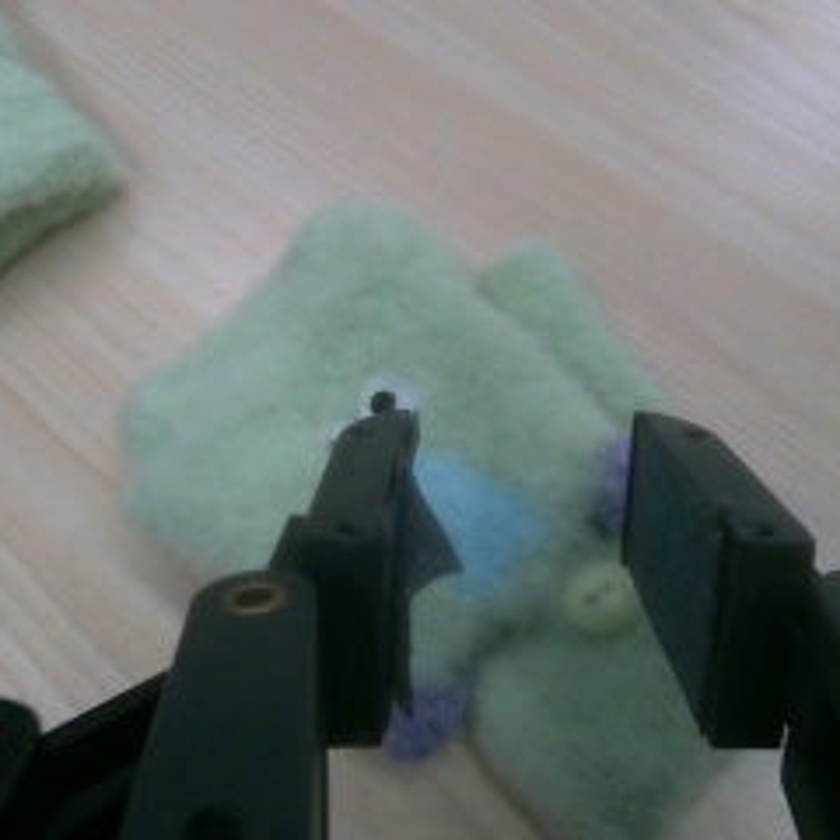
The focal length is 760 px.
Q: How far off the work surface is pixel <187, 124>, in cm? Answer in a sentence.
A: Its height is 0.0 cm.
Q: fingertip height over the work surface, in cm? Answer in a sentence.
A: The tips are 2.9 cm up.
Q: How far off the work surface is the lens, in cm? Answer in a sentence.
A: It's 13.5 cm up.
